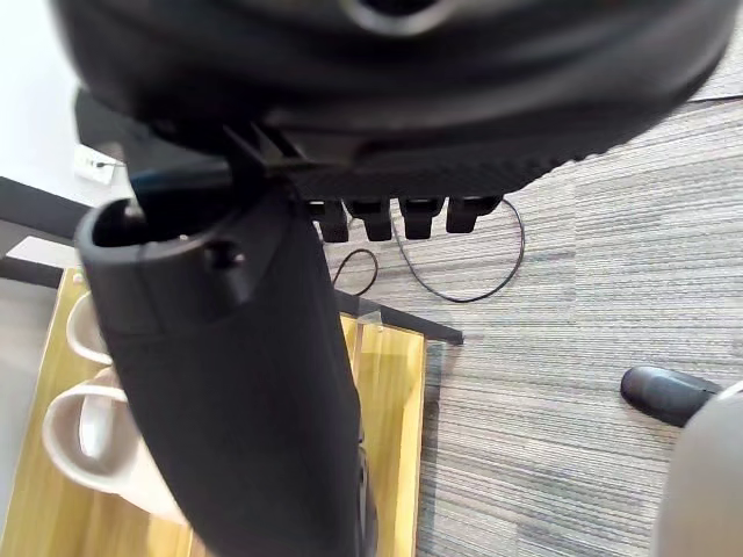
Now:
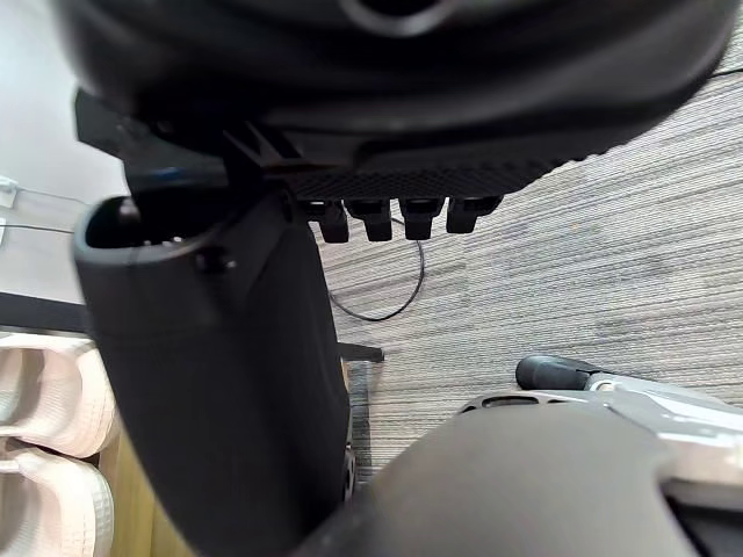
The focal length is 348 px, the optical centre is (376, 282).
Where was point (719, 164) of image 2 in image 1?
out of view
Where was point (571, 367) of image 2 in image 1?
[695, 386]
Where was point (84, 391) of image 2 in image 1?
hidden
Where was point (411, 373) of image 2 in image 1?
[492, 362]
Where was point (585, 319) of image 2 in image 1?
[719, 334]
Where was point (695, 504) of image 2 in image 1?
out of view
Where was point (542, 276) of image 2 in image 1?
[672, 278]
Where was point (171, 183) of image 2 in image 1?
on the gripper
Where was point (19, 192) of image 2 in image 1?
hidden
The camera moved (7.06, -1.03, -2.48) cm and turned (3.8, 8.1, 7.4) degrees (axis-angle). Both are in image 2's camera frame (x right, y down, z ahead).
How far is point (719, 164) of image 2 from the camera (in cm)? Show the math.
Same point in image 1: out of view, so can't triangulate
Depth ≈ 48.0 cm
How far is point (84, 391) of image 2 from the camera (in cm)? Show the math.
Same point in image 1: hidden, so can't triangulate
Depth ≈ 25.6 cm
